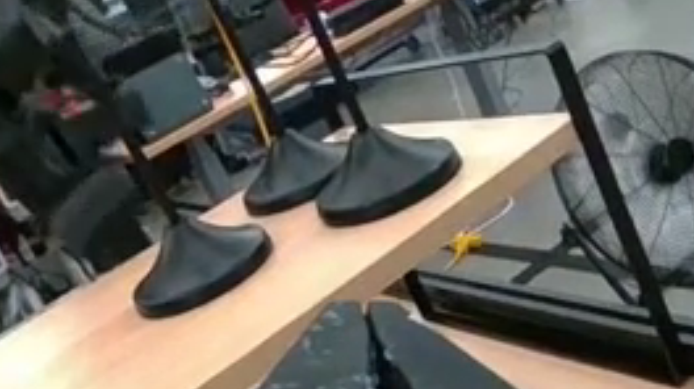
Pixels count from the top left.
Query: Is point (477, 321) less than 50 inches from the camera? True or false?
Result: true
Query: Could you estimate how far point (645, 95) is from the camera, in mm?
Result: about 2026 millimeters
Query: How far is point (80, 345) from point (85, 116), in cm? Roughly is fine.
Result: about 23 centimeters
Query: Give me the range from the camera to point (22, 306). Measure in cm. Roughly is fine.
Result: about 230 centimeters
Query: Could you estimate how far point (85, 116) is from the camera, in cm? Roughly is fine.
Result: about 57 centimeters
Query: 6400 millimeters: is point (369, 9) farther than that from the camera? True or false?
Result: false
